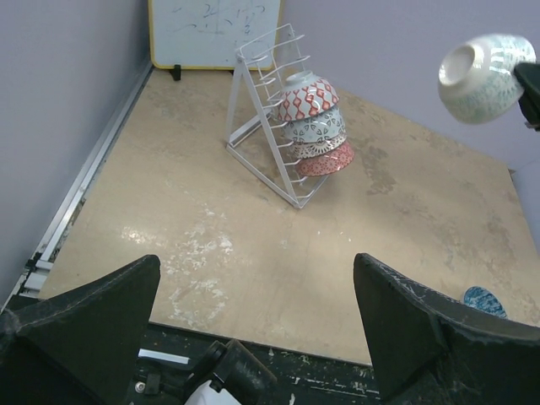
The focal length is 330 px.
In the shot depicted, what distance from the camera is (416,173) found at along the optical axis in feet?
2.872

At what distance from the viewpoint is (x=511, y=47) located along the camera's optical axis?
14.76 inches

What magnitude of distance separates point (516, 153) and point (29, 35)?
4.179ft

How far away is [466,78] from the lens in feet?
1.296

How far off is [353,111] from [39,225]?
2.491ft

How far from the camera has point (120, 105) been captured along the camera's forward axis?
635 mm

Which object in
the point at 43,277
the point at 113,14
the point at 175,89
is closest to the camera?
the point at 43,277

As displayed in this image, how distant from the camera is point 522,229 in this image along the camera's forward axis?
94.6cm

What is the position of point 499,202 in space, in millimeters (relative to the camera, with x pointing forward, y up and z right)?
(968, 7, 673)

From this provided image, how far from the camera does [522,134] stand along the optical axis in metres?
0.996

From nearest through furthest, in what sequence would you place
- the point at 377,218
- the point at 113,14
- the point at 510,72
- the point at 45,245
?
the point at 510,72
the point at 45,245
the point at 113,14
the point at 377,218

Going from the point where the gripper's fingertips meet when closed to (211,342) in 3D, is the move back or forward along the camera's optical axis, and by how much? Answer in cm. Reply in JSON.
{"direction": "forward", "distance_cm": 34.0}

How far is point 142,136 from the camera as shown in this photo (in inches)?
23.83

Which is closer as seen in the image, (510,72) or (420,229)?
(510,72)

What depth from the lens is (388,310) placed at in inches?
4.02

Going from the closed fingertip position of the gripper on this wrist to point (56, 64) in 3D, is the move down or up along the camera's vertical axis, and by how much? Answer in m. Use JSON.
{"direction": "up", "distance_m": 0.200}

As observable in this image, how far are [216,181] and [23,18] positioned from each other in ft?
1.172

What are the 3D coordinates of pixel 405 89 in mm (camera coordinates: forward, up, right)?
(916, 324, 369)

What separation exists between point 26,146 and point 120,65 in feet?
0.918

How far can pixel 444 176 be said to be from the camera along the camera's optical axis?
0.919 m

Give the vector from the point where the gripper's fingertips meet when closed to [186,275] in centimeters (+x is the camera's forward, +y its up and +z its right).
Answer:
(36.8, -8.6, -13.1)

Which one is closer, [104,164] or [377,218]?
[104,164]

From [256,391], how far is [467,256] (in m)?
0.676

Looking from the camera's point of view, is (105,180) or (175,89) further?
(175,89)

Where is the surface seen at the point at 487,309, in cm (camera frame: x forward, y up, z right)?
(67.3, -21.6, 44.2)

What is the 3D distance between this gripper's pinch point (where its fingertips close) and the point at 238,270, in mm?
417

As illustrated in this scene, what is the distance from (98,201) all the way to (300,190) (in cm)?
37.5
